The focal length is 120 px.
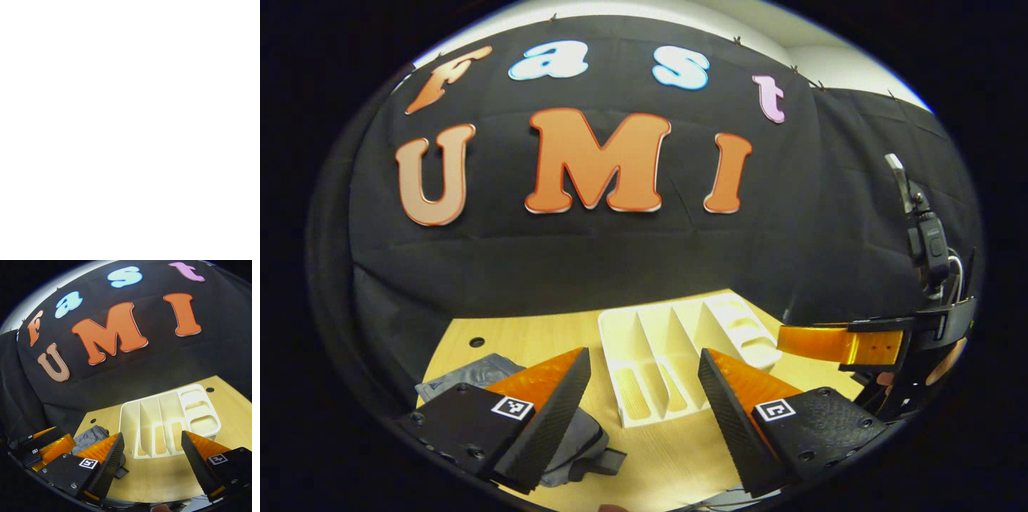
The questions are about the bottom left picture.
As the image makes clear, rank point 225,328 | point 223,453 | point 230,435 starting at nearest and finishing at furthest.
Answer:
1. point 223,453
2. point 230,435
3. point 225,328

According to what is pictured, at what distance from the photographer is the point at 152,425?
50.7 cm

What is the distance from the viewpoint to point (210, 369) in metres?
0.538

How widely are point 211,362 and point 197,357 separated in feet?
0.371

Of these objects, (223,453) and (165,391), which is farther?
(165,391)

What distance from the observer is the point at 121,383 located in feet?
2.306

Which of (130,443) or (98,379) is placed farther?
(98,379)

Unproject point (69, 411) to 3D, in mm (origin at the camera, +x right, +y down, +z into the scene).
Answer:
(-581, 282, 991)

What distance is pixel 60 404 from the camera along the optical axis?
942 mm

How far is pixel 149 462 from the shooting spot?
325 mm

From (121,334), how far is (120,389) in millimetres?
396

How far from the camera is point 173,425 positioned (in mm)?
443

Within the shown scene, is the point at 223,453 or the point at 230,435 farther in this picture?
the point at 230,435

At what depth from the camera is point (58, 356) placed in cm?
61.7

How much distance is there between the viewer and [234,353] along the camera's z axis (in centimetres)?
42.5

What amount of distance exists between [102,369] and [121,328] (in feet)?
0.938

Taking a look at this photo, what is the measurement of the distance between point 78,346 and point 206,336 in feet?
2.317

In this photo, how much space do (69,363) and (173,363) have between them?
63.3 centimetres

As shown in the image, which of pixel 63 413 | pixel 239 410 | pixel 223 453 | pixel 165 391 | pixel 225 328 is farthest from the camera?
pixel 63 413

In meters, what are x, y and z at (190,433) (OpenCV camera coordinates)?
(0.080, 0.071, 0.114)

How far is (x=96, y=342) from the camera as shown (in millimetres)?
544

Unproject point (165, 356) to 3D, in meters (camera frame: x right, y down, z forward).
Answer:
(0.203, -0.178, 0.548)

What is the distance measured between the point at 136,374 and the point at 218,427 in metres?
0.518
